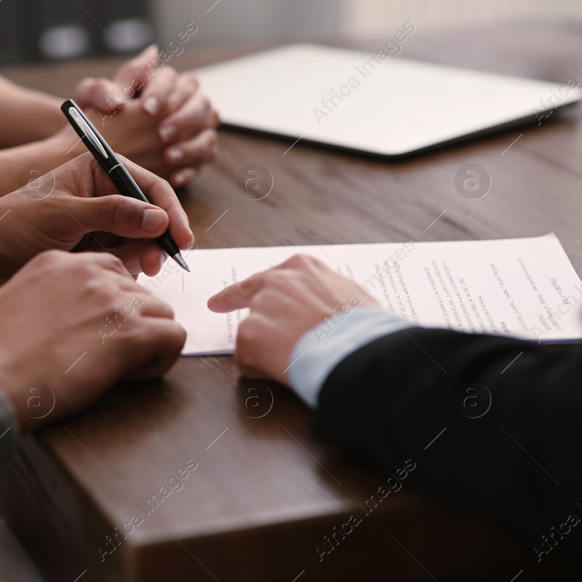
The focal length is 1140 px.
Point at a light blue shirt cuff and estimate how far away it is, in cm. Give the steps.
Position in the image: (336, 346)
Endpoints: (289, 381), (388, 311)
Span in the image = √((388 - 289)² + (381 - 311)²) = 121 px
Physical span ≈ 6.8 cm
Depth = focal length · physical span / span in the image = 1140 · 6.8 / 121 = 64.1 cm
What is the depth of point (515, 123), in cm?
99.3
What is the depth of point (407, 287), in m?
0.73
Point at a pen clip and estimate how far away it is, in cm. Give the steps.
Position in the image: (87, 131)
Endpoints: (70, 107), (107, 159)
Span in the image = √((107 - 70)² + (159 - 107)²) = 64 px
Physical span ≈ 4.3 cm
Depth = focal length · physical span / span in the image = 1140 · 4.3 / 64 = 76.6 cm
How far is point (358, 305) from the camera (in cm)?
67.2
